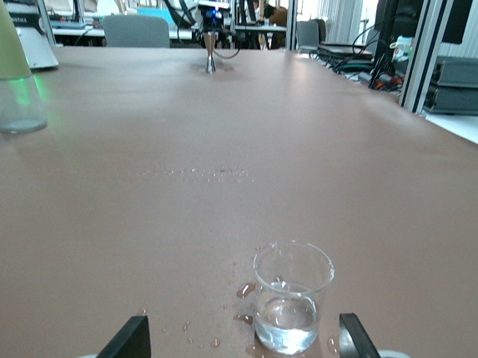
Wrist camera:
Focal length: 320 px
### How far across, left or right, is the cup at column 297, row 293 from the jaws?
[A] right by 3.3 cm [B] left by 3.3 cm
[A]

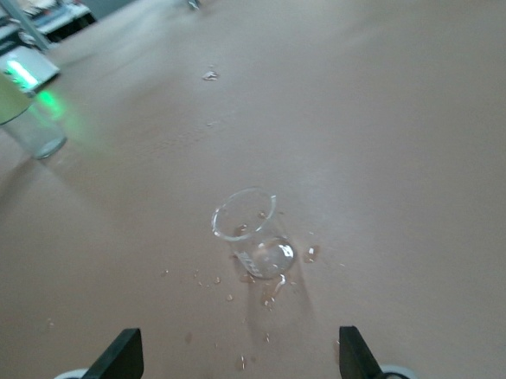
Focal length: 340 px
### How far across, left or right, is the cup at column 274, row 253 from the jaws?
right by 2.0 cm

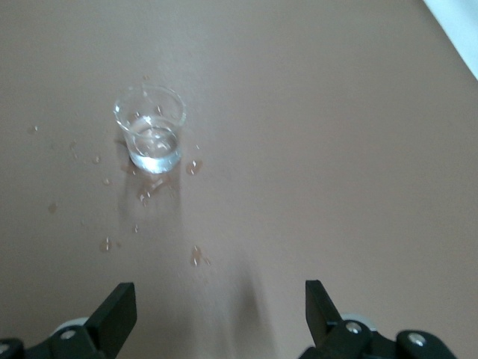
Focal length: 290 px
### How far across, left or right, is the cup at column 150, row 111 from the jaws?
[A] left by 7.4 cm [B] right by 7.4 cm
[A]

